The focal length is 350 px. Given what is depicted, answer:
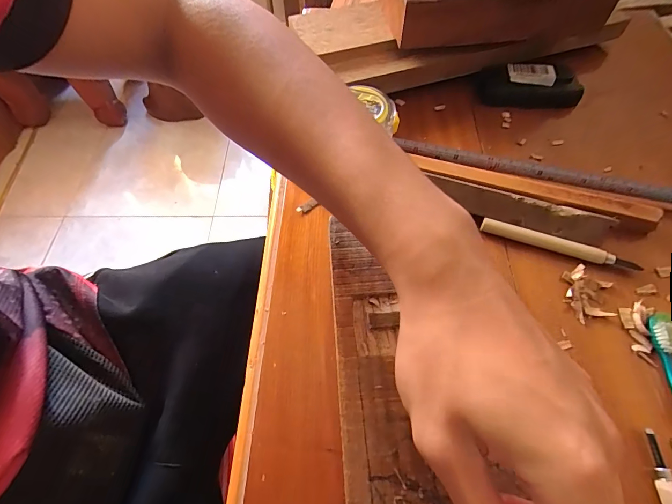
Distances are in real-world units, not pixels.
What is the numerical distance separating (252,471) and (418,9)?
414 mm

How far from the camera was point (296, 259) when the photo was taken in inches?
11.82

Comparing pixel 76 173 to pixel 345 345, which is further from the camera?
pixel 76 173

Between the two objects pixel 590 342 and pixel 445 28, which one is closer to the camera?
pixel 590 342

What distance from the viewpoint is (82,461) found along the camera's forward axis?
284 millimetres

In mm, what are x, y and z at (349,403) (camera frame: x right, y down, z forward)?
(8, 89, 209)

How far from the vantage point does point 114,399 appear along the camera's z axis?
1.044ft

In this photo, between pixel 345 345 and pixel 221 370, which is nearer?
pixel 345 345

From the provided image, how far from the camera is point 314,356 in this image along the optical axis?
0.861 ft

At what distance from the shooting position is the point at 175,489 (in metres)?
0.322

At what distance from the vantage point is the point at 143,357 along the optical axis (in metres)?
0.358

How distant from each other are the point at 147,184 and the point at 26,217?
397mm

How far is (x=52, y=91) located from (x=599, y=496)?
203.5cm

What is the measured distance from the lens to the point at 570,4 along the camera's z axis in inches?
13.73

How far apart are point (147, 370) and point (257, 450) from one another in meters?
0.187

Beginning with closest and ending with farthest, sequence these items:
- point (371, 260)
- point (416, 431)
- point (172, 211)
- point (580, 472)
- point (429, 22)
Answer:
point (580, 472), point (416, 431), point (371, 260), point (429, 22), point (172, 211)

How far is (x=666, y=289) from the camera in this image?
11.25 inches

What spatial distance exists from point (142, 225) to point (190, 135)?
490mm

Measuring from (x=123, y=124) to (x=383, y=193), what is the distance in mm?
1686

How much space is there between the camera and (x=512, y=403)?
0.409 ft

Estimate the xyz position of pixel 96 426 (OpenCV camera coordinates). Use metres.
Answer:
(-0.201, 0.147, 0.298)

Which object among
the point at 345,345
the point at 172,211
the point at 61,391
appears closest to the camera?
the point at 345,345

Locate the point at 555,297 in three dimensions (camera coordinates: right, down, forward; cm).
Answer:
(17.8, 3.7, 28.5)
